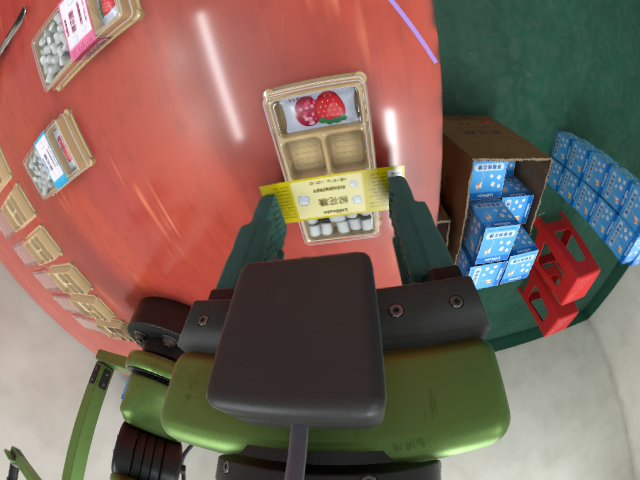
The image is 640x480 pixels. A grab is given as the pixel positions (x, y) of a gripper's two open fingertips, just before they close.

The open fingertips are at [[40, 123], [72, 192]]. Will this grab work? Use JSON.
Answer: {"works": true}

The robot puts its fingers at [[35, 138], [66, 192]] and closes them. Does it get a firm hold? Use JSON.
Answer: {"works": true}

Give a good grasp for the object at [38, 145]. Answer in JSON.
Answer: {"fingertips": [[41, 126], [73, 188]]}

